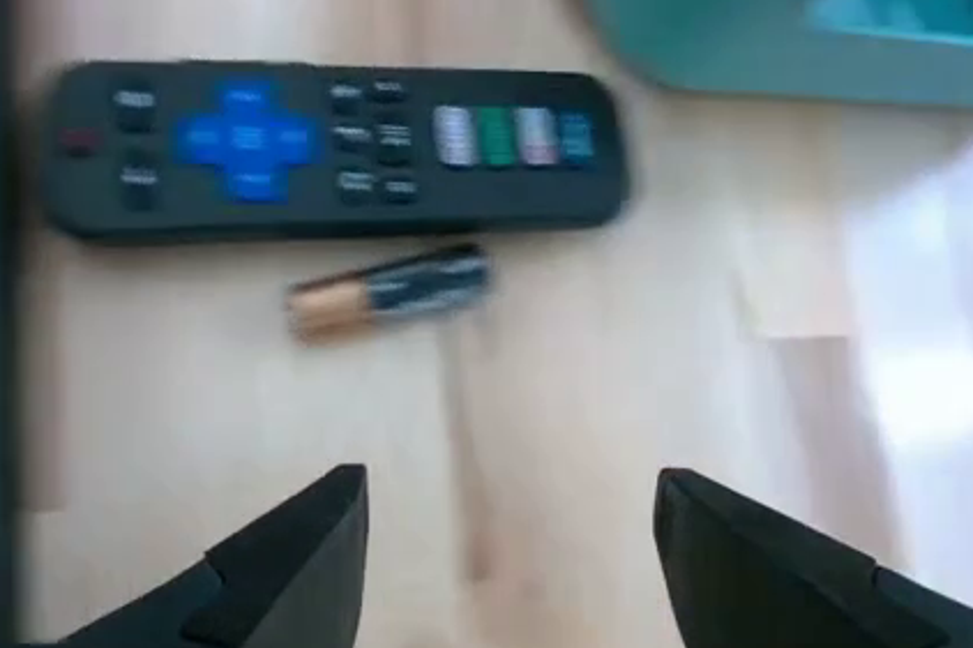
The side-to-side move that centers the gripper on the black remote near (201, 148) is 0.062 meters left.
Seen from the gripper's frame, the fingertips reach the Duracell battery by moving 0.014 meters left, 0.013 meters up and 0.077 meters forward.
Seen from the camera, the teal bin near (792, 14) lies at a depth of 0.170 meters.
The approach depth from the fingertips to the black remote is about 0.069 meters.
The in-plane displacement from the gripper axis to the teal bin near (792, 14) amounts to 0.070 meters right and 0.073 meters up.
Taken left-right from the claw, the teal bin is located 0.070 meters right.
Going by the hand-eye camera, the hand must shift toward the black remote up.
